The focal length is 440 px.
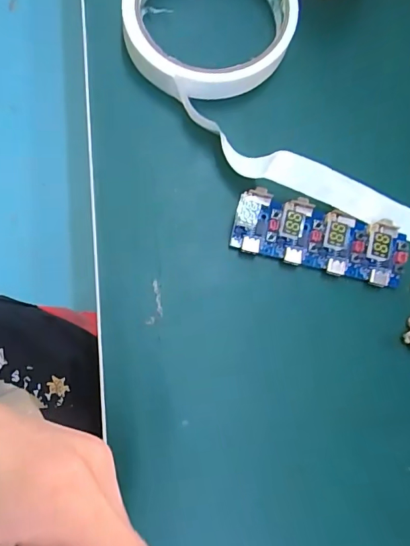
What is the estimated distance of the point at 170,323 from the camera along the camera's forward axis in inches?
8.44

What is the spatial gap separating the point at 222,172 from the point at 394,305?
110 millimetres

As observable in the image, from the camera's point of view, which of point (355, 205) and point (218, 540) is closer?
point (218, 540)

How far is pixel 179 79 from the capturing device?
229 mm

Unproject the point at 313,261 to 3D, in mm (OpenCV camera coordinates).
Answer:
(53, -5, 231)

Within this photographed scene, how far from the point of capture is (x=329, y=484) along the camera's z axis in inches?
8.25

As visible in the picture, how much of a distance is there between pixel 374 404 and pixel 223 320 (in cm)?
8.3

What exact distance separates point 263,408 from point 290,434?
0.70 inches

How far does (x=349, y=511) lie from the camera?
0.206 m

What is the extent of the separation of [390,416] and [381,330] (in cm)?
4.2

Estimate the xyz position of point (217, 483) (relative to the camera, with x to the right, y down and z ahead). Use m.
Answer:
(0.005, 0.103, 0.208)

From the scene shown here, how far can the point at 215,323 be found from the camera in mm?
217

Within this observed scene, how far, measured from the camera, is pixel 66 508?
0.107m

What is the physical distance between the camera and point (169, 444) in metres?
0.209

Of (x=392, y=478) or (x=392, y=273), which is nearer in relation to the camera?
(x=392, y=478)

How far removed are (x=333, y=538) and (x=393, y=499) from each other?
0.033 meters

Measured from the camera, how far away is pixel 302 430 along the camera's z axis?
21.5 cm

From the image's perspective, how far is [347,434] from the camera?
215 millimetres

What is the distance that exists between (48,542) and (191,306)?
12.9cm

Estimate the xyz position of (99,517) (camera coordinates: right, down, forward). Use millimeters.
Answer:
(-28, 66, 110)
